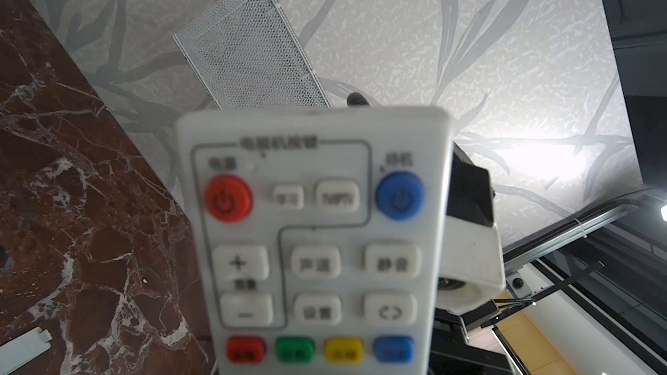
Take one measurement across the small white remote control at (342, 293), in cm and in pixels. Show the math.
Physical size ≈ 4.6 cm
Opposite edges: (205, 296), (435, 292)
Size in the image = sqrt((435 - 205)^2 + (296 - 292)^2) = 230 px
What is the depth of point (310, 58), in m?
0.664
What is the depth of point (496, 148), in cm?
72.3
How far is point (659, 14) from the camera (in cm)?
208.9
